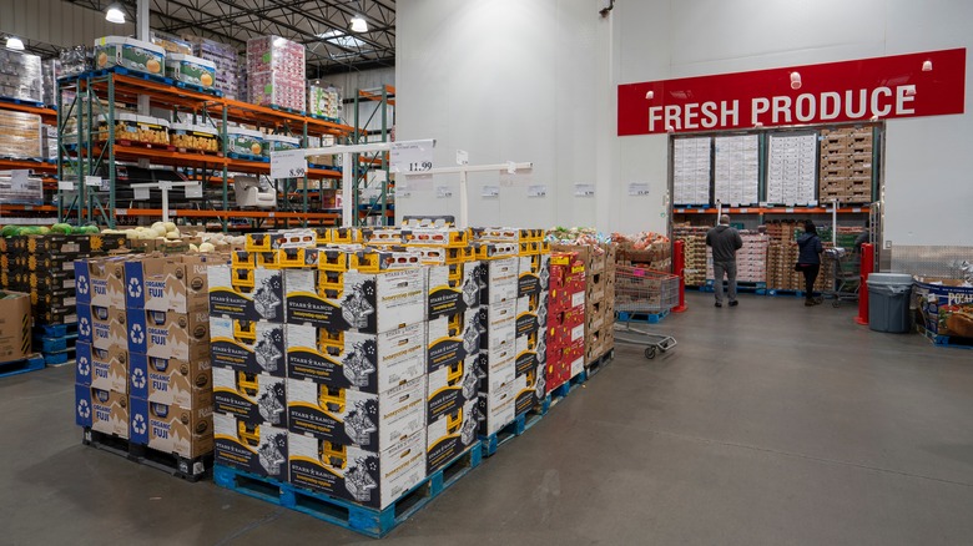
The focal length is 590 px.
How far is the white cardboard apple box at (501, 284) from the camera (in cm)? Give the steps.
Edges: (499, 259), (499, 305)
True size ~ 31.2 cm
Apparent size = 305 - 259 = 46 px
Depth = focal length * true size / apparent size = 590 * 31.2 / 46 = 400.2 cm
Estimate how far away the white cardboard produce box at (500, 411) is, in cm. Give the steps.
Edges: (514, 381), (487, 436)
True size ~ 42.0 cm
Apparent size = sqrt((514 - 487)**2 + (436 - 381)**2) = 61 px
Depth = focal length * true size / apparent size = 590 * 42.0 / 61 = 406.2 cm
